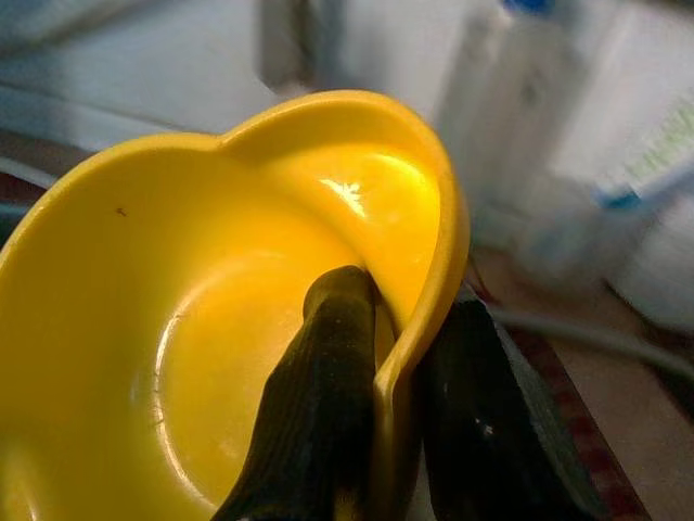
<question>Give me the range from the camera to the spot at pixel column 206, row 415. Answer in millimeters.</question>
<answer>125</answer>
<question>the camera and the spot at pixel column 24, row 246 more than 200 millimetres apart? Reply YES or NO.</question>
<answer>NO</answer>
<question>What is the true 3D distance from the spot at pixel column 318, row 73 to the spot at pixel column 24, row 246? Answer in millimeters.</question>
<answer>249</answer>
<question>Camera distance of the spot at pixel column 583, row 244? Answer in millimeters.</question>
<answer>293</answer>
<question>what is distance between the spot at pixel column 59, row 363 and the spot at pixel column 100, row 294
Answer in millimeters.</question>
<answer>21</answer>
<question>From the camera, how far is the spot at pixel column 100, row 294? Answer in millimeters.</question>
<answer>126</answer>
